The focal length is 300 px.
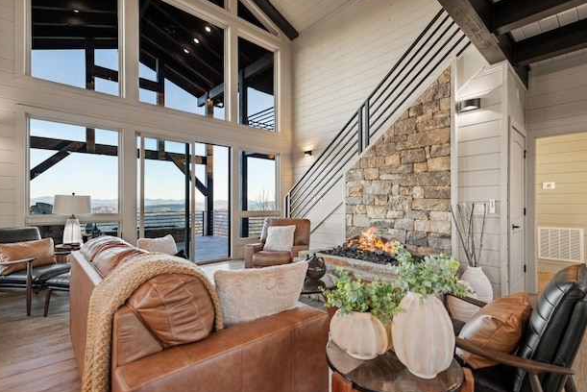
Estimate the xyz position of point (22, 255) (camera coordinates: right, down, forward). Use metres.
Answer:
(-2.95, 0.64, 3.31)

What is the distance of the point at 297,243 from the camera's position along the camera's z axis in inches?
199

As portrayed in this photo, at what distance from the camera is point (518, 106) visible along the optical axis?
362cm

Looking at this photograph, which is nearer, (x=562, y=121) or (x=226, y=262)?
(x=562, y=121)

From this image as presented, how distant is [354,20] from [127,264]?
6.26 meters

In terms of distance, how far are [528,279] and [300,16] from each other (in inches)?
257

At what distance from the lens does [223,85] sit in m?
6.35

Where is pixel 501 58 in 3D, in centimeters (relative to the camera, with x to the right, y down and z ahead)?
(221, -146, 319)

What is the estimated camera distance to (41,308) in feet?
11.1

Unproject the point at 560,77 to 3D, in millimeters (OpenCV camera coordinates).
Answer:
(3277, -1456, 3688)

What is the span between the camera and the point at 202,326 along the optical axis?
51.9 inches

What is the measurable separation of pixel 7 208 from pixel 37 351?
2545 mm

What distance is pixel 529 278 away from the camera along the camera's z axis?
398 centimetres

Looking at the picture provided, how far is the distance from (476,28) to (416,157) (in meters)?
1.53

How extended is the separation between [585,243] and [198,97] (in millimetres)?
7081

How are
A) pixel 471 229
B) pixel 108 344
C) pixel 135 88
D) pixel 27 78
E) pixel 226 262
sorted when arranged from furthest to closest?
pixel 226 262, pixel 135 88, pixel 27 78, pixel 471 229, pixel 108 344

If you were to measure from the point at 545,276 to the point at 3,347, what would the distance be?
22.1ft

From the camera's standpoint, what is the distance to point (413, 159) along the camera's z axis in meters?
3.84

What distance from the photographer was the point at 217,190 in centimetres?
630

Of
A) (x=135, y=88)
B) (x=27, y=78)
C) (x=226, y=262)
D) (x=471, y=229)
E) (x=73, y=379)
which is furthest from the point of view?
(x=226, y=262)

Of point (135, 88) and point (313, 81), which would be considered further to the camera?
point (313, 81)

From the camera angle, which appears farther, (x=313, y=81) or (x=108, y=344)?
(x=313, y=81)

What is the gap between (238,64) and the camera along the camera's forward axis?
259 inches
